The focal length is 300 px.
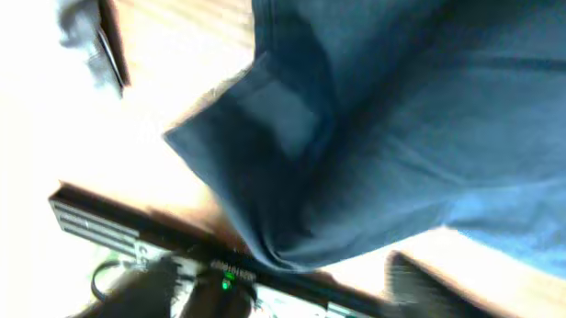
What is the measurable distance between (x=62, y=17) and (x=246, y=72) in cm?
10.3

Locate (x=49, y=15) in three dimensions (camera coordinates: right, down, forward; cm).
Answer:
(-12.4, -7.6, 15.7)

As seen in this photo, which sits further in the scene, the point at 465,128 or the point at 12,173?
the point at 12,173

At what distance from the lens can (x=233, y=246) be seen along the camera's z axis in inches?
12.00

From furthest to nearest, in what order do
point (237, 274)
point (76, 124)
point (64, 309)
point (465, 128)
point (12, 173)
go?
1. point (64, 309)
2. point (12, 173)
3. point (237, 274)
4. point (76, 124)
5. point (465, 128)

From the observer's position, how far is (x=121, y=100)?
0.23m

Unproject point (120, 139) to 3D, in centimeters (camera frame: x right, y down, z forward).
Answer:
(-13.7, -1.7, 25.1)

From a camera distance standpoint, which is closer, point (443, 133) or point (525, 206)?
point (443, 133)

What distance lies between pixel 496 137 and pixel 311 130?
0.10 m

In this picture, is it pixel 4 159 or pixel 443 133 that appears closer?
pixel 443 133

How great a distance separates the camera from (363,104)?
16.9 cm

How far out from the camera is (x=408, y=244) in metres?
0.24

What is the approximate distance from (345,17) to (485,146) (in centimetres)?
9.7

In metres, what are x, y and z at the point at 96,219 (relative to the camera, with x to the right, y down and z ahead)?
(-0.194, 0.062, 0.307)

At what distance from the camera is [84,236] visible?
12.97 inches

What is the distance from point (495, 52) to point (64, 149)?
33.4 centimetres

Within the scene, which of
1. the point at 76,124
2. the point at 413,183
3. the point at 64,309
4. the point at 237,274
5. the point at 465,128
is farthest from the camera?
the point at 64,309

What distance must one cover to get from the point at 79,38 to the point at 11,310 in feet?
2.30

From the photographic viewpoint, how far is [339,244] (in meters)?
0.21

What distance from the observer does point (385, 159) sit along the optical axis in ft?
0.55

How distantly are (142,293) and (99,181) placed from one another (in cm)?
27.2

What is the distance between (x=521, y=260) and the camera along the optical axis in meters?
0.21

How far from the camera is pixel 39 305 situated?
1.829ft
